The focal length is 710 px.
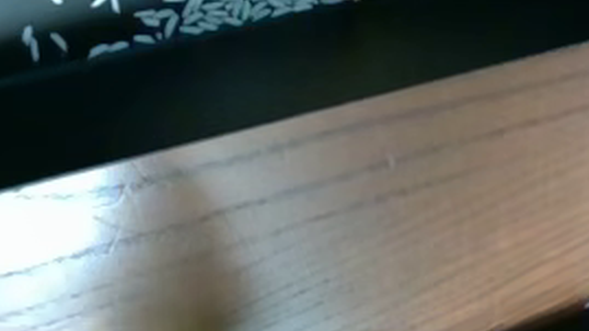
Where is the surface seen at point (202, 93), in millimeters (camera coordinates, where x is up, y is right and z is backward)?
(20, -26, -194)

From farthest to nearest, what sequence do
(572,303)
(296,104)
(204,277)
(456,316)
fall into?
(572,303) → (456,316) → (204,277) → (296,104)

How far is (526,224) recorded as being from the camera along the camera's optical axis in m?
0.311

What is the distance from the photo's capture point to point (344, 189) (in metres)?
0.267

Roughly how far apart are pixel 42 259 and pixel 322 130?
0.351ft

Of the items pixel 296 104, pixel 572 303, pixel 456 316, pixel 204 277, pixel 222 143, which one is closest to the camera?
pixel 296 104

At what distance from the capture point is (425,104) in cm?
25.6

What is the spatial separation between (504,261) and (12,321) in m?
0.207

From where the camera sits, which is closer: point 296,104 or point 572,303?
point 296,104

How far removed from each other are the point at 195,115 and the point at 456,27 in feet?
0.267

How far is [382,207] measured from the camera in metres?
0.278

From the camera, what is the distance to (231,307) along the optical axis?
0.282 metres

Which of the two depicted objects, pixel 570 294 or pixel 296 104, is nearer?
pixel 296 104

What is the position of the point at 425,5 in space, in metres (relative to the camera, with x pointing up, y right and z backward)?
(0.049, 0.039, -0.222)

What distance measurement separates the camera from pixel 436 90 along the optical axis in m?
0.254

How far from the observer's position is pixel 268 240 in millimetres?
268

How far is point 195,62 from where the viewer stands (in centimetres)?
20.4

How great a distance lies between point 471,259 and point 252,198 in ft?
0.362

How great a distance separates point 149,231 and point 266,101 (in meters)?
0.082

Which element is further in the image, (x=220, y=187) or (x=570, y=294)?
(x=570, y=294)

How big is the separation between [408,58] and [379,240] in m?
0.104

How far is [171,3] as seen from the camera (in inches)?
7.92

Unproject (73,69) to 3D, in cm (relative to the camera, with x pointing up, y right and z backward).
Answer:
(2.8, -6.4, -20.1)
